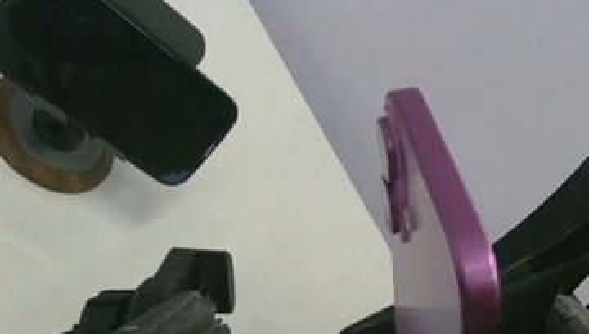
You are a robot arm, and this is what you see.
Prompt: Guess how far the point at (287, 17) is from the lens. Measure in centimetres. No need to be exact. Number only.
Response: 87

Prompt: Is it more than 170 cm from the camera to the point at (344, 302)? (yes/no)
Response: No.

Prompt: Say how far the point at (485, 249) is from the point at (259, 194). Measure in centimetres. No need to be exact. Number only.
Response: 56

Prompt: please estimate depth for the point at (352, 192)
Measure in centimetres. No need to be exact. Number only.
Response: 82

Prompt: Range to the point at (296, 27) (centimetres)? No need to be exact. Number only.
Response: 87

Prompt: Give me the direct distance from the point at (287, 17) to the point at (352, 192). Measure in centimetres. No need to be exact. Number only.
Response: 23

Prompt: Tell me how far into the scene the point at (59, 318) sits, measured from the camera. Measure in centimetres. No need to be exact. Number only.
Response: 46

